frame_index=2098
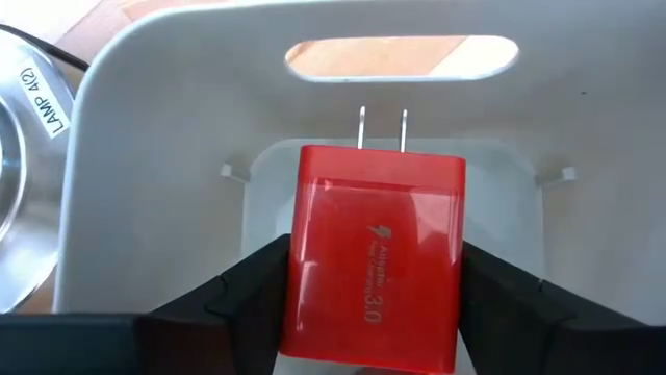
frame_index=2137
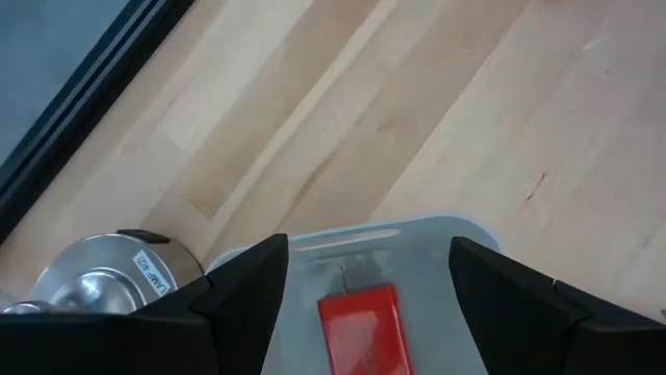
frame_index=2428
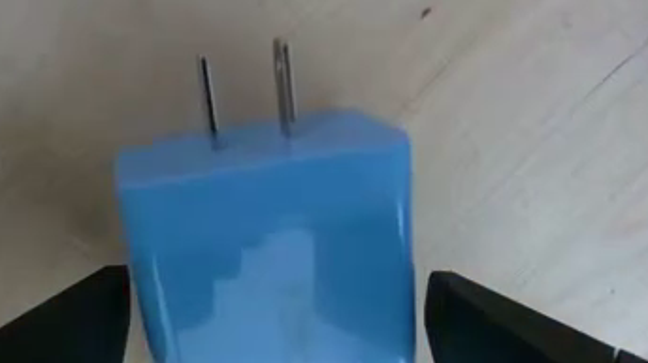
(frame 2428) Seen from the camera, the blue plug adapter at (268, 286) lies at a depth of 9.4 centimetres.
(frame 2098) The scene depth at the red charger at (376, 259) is 8.4 centimetres.
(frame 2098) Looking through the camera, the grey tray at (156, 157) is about 8.8 centimetres away.
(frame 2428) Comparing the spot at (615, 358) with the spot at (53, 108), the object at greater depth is the spot at (53, 108).
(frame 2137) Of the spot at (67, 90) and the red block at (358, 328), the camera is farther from the spot at (67, 90).
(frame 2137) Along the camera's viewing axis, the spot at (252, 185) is 25.0 centimetres out.
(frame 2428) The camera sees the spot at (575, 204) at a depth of 14.0 centimetres.
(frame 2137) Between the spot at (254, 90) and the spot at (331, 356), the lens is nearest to the spot at (331, 356).
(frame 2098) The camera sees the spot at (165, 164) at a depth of 9.2 centimetres.
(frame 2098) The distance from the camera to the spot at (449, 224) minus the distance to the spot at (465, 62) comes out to -6.2 centimetres.
